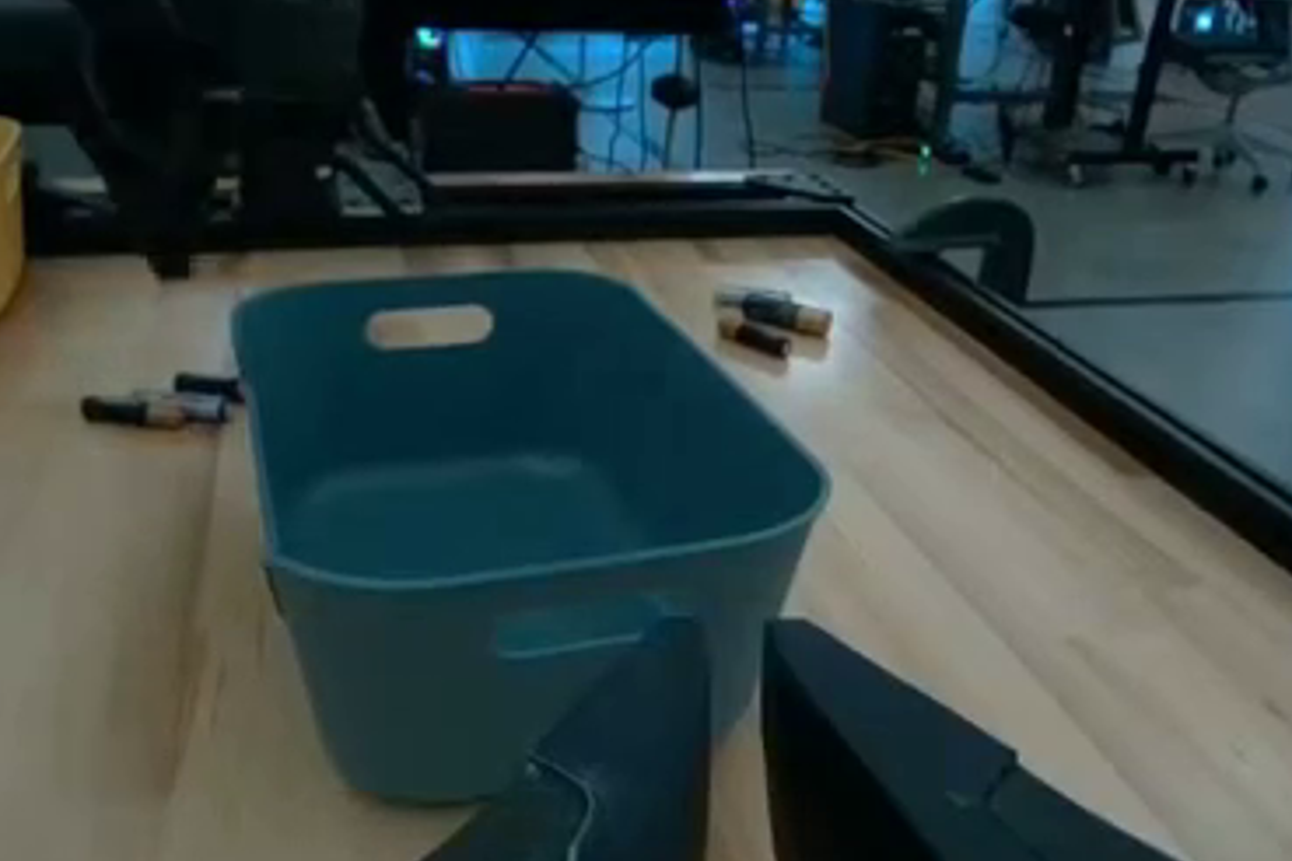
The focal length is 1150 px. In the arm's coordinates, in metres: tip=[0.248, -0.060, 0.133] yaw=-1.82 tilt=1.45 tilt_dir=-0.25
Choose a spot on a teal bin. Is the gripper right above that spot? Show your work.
Teal bin: pixel (533, 488)
Where the gripper would land: below the picture
Offset right in the picture ~ -0.040 m
Offset up in the picture ~ 0.297 m
Picture right, in the arm's axes = (cos(yaw), sin(yaw)) = (cos(-1.82), sin(-1.82)) = (-0.247, -0.969)
Picture up, in the arm's axes = (-sin(yaw), cos(yaw)) = (0.969, -0.247)
Move = offset right * picture right + offset up * picture up = -0.040 * (-0.247, -0.969) + 0.297 * (0.969, -0.247) = (0.298, -0.035) m
New position = tip + move = (0.248, -0.060) + (0.298, -0.035) = (0.546, -0.095) m
Length of the move = sqrt(0.298**2 + (-0.035)**2) = 0.300 m
Lined up (within 0.02 m)? 0.300 >= 0.02, so no
